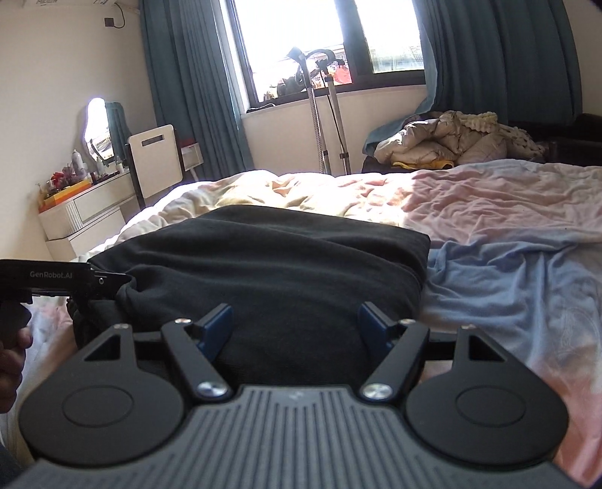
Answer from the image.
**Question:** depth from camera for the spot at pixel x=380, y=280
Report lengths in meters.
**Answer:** Looks like 0.208 m.

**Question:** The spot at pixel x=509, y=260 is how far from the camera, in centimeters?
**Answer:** Its depth is about 25.0 cm.

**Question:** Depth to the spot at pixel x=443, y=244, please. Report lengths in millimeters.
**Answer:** It's 320 mm away.

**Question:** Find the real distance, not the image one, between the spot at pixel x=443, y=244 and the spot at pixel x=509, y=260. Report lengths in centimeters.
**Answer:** About 9.2 cm.

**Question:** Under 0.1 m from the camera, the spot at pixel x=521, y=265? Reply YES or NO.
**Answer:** NO

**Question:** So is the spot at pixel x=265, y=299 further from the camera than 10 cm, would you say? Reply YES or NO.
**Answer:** YES

